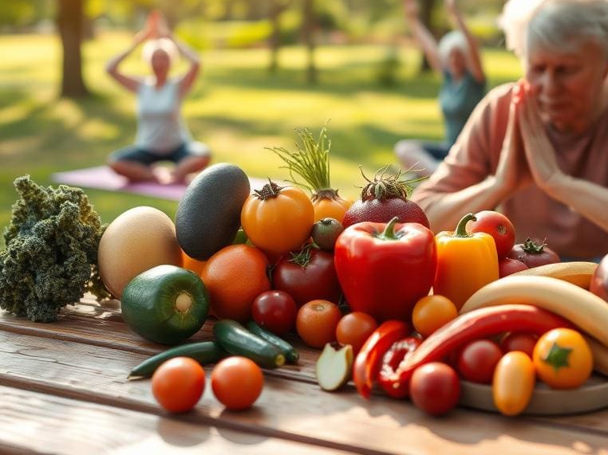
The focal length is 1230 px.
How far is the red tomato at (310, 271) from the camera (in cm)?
110.9
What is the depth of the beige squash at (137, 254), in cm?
116.3
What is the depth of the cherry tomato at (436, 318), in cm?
101.5
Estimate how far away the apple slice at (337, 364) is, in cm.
99.4
